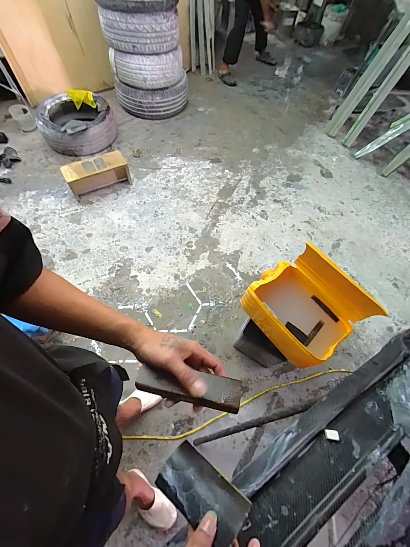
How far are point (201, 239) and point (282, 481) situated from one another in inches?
56.00

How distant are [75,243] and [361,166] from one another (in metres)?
2.50

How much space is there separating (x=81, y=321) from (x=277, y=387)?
4.015 feet

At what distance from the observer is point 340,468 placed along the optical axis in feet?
1.53

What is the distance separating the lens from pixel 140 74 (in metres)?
2.11

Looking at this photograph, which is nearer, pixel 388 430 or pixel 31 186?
pixel 388 430

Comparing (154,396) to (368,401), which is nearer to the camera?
(368,401)

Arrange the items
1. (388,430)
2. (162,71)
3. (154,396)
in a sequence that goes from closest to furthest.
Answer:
(388,430), (154,396), (162,71)

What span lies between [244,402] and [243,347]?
0.27 m

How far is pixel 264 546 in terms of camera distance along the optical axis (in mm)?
411

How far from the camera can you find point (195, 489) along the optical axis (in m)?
0.31

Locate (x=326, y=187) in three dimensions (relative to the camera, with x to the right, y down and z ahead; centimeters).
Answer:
(101.7, -71.9, 204.4)

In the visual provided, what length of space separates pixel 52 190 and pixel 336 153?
8.094ft

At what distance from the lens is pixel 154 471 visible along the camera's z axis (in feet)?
3.58

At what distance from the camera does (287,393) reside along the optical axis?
1282 mm

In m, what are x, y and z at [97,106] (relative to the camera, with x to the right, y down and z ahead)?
(-0.954, -1.481, 2.165)

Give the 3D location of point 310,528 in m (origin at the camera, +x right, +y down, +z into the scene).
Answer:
(0.181, 0.436, 0.417)

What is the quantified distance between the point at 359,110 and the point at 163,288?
2373 millimetres

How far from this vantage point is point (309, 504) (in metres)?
0.44

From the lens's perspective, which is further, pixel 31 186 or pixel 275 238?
pixel 31 186

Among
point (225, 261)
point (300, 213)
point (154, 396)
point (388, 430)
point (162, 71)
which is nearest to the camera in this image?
point (388, 430)

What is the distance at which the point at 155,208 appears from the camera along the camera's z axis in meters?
1.84

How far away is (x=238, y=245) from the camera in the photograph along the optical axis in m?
1.72
